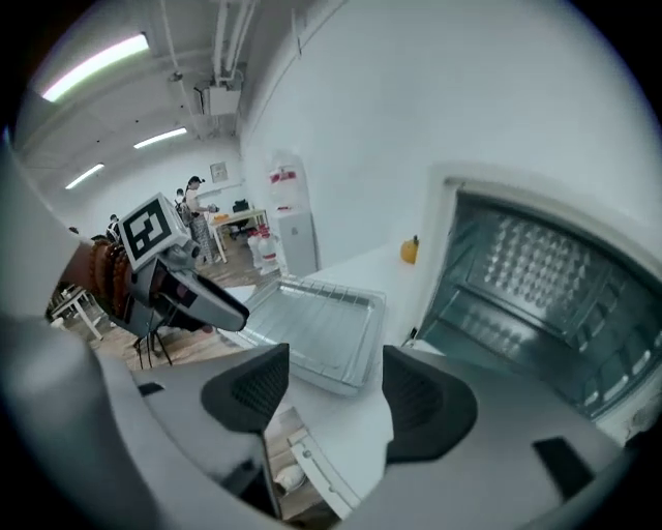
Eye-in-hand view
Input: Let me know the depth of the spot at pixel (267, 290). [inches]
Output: 15.9 in
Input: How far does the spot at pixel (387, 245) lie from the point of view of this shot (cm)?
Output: 63.9 cm
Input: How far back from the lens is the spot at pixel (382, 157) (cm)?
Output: 55.1 cm
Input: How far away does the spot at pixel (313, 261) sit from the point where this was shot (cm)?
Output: 139.1 cm
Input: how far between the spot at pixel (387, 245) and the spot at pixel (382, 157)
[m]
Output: 0.373 m
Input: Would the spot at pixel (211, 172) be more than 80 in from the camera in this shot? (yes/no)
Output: yes
